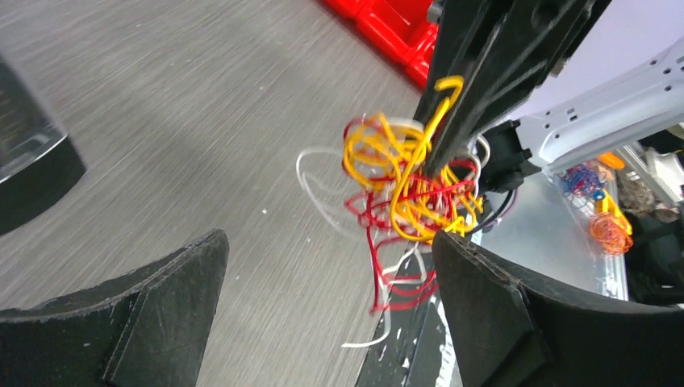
Operator: Which lies at the greater depth: the spot at pixel 526,94 or the spot at pixel 523,336?
Robot: The spot at pixel 526,94
Operator: How far from the camera would you say the spot at pixel 91,125 is, in inches?
Robot: ~13.2 inches
Operator: Give the depth of the spot at pixel 452,289 relative to the camera. Report lengths in inches.
Robot: ~4.9 inches
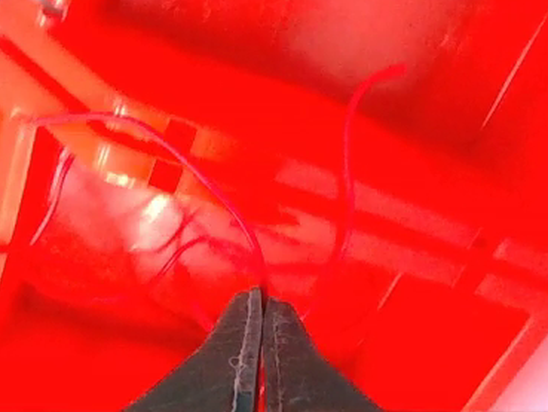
Operator: Which lies at the greater depth: the spot at pixel 303,167 or the spot at pixel 308,394?
Robot: The spot at pixel 303,167
Operator: How far from the camera would you say the spot at pixel 210,118 is, in inches?
Robot: ~6.4 inches
Operator: Give the depth of the spot at pixel 376,20 relative to the camera. Report lengths in inches.
Robot: ~8.9 inches
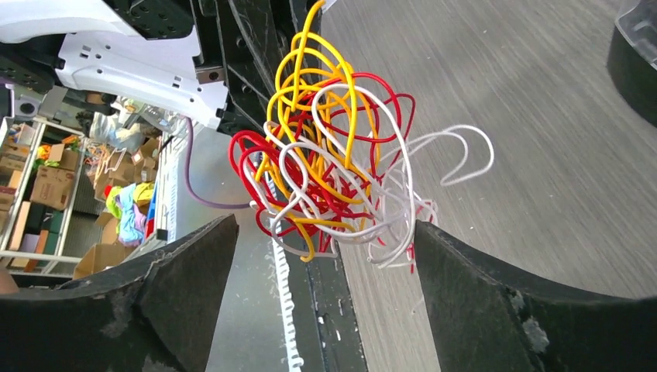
Operator: Which lies at the greater depth: the spot at pixel 545,291 or the spot at pixel 128,172?
Robot: The spot at pixel 128,172
Operator: How far from the camera would you say the spot at pixel 84,38 is, in inches?
Robot: ~15.9 inches
Operator: Give the depth of the spot at pixel 26,210 relative to the camera. Report lengths in inches.
Robot: ~117.4 inches
